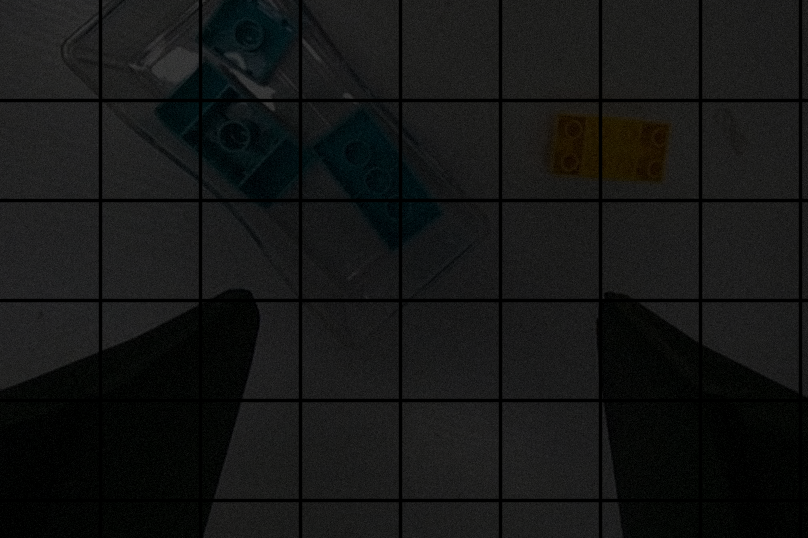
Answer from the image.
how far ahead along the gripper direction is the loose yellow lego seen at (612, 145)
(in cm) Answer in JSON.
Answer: {"answer_cm": 15.7}
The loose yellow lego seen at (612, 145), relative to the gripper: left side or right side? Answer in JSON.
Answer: {"answer": "right"}
